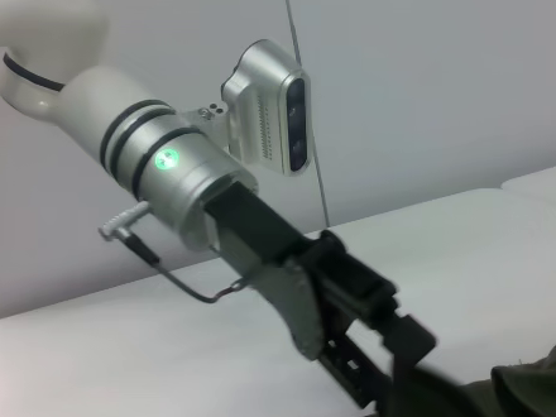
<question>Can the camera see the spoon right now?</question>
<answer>No.</answer>
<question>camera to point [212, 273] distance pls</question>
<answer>Around 829 mm.</answer>
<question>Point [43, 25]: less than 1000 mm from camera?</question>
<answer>Yes.</answer>
